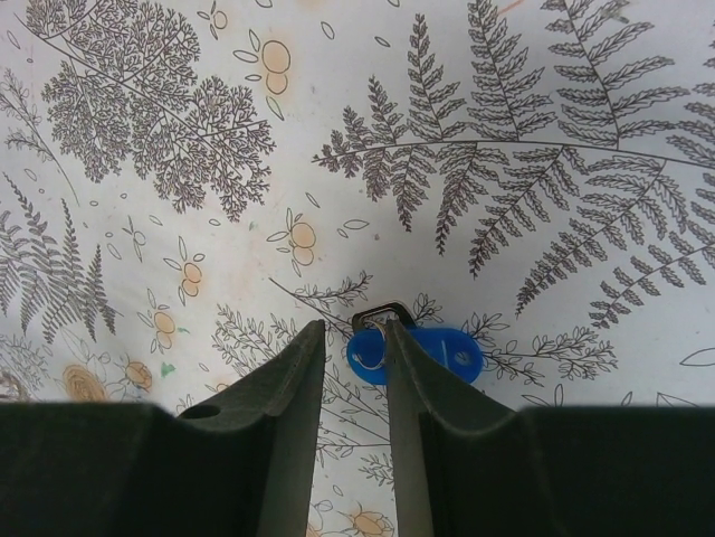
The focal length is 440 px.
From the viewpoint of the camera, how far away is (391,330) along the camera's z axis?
13.2 cm

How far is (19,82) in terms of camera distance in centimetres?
19.6

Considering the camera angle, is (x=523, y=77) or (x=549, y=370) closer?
(x=523, y=77)

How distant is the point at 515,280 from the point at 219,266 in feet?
0.382

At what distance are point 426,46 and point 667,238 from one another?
0.084 meters

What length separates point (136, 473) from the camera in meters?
0.032

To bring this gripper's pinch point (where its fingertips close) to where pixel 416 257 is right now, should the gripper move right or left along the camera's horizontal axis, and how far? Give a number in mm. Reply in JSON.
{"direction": "right", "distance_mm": 21}

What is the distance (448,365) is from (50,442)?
0.418ft

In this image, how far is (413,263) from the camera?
0.146 m

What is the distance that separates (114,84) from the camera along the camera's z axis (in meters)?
0.174

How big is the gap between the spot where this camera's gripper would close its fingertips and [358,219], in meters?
0.037

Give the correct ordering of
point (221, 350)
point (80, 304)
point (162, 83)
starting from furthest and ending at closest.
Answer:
point (80, 304), point (221, 350), point (162, 83)

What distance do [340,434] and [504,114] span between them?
13.8 cm

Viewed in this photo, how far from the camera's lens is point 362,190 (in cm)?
14.6

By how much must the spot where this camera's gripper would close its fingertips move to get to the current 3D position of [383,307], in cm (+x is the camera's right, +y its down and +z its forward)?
(1.1, -0.7, 0.7)

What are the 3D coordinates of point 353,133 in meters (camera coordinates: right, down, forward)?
(-0.001, -0.045, 0.140)

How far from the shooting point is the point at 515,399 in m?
0.147

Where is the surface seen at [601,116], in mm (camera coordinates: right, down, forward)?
(63, -40, 112)

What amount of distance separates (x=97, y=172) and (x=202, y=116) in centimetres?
6.8

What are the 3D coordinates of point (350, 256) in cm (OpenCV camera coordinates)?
(-0.3, -0.6, 15.5)

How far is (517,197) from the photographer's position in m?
0.127

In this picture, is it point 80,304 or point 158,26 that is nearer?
point 158,26

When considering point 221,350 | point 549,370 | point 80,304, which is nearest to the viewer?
point 549,370

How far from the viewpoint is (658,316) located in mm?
121

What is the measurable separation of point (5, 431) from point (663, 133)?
135 mm

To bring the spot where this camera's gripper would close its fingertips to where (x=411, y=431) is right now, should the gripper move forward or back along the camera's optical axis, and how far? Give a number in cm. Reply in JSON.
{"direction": "back", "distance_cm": 7.4}
